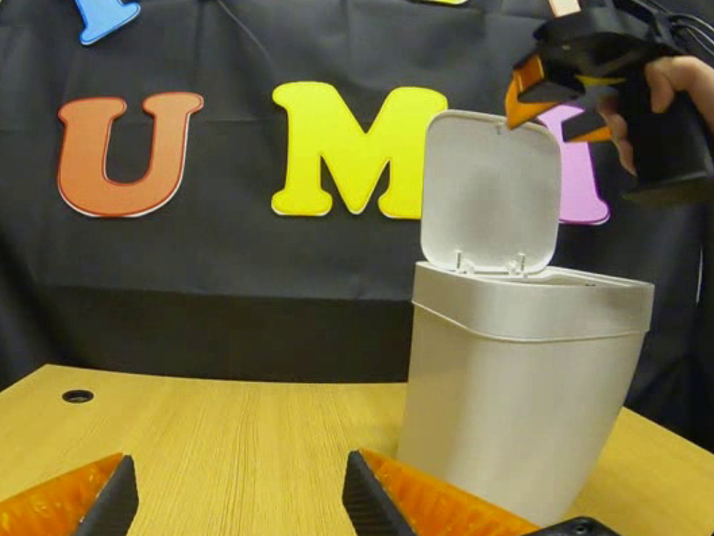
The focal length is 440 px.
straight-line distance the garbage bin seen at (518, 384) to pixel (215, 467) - 34.5 centimetres
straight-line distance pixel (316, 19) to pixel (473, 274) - 67.8 centimetres
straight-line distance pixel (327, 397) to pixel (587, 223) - 66.8 centimetres
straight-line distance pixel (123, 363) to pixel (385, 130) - 68.5 centimetres
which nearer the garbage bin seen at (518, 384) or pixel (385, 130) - the garbage bin seen at (518, 384)
